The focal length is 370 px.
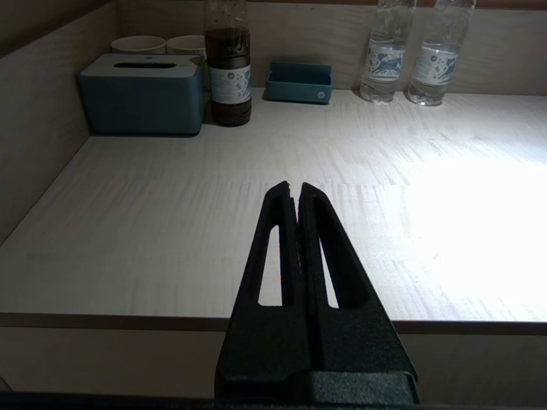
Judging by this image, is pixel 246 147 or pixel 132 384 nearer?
pixel 132 384

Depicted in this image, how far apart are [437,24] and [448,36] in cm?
2.6

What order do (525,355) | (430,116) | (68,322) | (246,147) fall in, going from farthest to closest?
(430,116)
(246,147)
(525,355)
(68,322)

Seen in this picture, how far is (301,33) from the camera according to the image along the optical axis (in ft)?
2.183

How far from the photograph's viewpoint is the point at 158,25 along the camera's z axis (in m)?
0.651

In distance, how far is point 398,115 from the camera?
64.7 centimetres

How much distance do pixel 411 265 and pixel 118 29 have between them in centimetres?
61.4

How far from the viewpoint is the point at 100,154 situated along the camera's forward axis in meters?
0.510

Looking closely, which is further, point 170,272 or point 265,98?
point 265,98

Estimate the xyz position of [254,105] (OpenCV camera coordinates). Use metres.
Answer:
(-0.033, -0.176, 0.655)

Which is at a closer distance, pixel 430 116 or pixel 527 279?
pixel 527 279

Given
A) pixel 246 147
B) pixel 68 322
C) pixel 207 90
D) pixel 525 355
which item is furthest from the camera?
pixel 207 90

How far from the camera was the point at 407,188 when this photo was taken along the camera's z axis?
18.40 inches

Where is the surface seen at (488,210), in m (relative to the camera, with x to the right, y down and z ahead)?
(0.252, 0.006, 0.440)

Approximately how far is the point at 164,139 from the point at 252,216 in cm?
22.6

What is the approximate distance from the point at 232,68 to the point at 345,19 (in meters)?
0.256

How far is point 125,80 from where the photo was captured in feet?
1.635

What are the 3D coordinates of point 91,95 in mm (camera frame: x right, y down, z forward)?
(-256, -153, 510)

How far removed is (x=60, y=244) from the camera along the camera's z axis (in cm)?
36.7

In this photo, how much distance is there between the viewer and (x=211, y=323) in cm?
31.1

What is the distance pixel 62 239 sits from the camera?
0.372m

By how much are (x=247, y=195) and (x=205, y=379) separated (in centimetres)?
20.6

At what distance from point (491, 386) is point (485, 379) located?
0.019 metres
